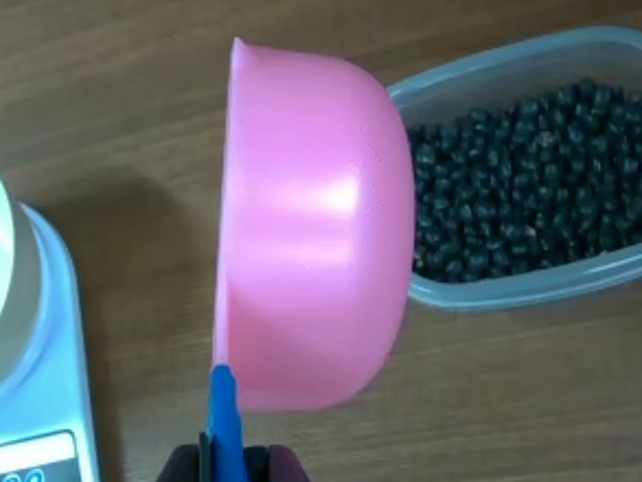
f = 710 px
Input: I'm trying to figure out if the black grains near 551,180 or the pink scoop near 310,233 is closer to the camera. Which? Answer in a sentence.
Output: Checking the black grains near 551,180 against the pink scoop near 310,233, the one with less depth is the pink scoop.
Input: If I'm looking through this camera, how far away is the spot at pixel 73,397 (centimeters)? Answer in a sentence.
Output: Relative to the camera, the spot at pixel 73,397 sits at a depth of 38.1cm.
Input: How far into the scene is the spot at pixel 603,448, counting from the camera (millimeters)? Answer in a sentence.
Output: The distance from the camera to the spot at pixel 603,448 is 365mm.
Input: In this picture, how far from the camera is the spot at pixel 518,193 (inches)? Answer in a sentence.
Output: The spot at pixel 518,193 has a depth from the camera of 13.8in.
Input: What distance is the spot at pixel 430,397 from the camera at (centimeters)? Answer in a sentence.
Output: From the lens, the spot at pixel 430,397 is about 38.1cm away.
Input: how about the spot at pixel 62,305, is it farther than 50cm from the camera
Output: No.
